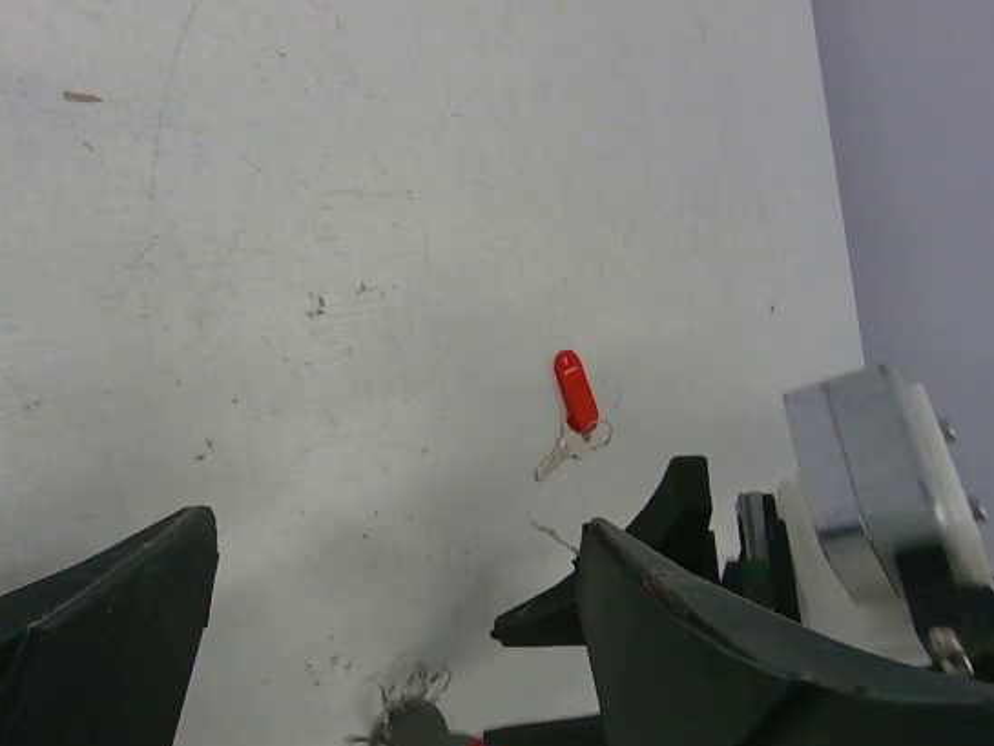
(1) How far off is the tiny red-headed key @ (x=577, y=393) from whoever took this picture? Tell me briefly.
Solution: Close to 40.5 cm.
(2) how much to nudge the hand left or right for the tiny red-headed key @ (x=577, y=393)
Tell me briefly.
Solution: About 9.2 cm to the right.
